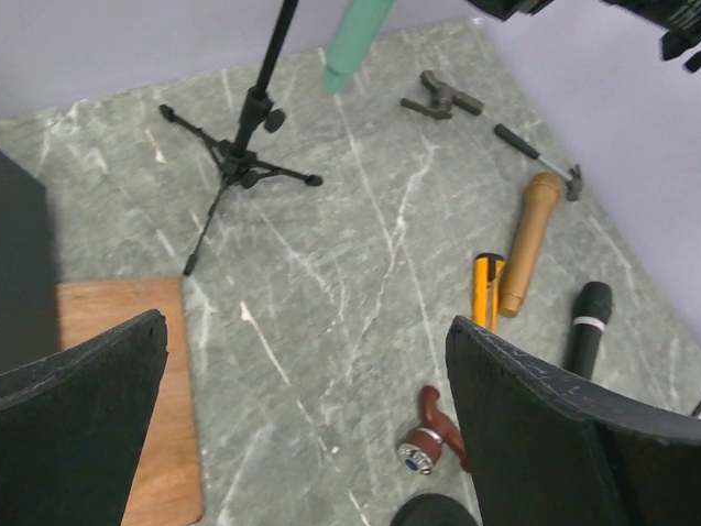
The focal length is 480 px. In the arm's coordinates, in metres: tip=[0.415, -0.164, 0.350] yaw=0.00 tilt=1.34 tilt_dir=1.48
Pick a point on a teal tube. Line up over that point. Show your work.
Teal tube: at (354, 52)
Spot straight below the gripper: (193, 429)
Error right in the image: about 0.073 m
Error up in the image: about 0.278 m
Image right, in the arm's axes = (cos(yaw), sin(yaw)) = (cos(0.00), sin(0.00)) = (1.000, 0.000)
Image up, in the arm's axes = (-sin(yaw), cos(yaw)) = (0.000, 1.000)
Move = error right * image right + error up * image up = 0.073 * (1.000, 0.000) + 0.278 * (0.000, 1.000) = (0.073, 0.278) m
Target = tip + move = (0.415, -0.164) + (0.073, 0.278) = (0.488, 0.114) m
Distance to move = sqrt(0.073^2 + 0.278^2) = 0.287 m
Already lined up (within 0.02 m)? 0.287 >= 0.02, so no
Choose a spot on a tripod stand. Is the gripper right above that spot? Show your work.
Tripod stand: at (243, 170)
Spot straight below the gripper: (193, 429)
Error right in the image: about 0.013 m
Error up in the image: about 0.243 m
Image right, in the arm's axes = (cos(yaw), sin(yaw)) = (cos(0.00), sin(0.00)) = (1.000, 0.000)
Image up, in the arm's axes = (-sin(yaw), cos(yaw)) = (0.000, 1.000)
Move = error right * image right + error up * image up = 0.013 * (1.000, 0.000) + 0.243 * (0.000, 1.000) = (0.013, 0.243) m
Target = tip + move = (0.415, -0.164) + (0.013, 0.243) = (0.428, 0.079) m
Distance to move = sqrt(0.013^2 + 0.243^2) = 0.243 m
Lined up (within 0.02 m)? 0.243 >= 0.02, so no
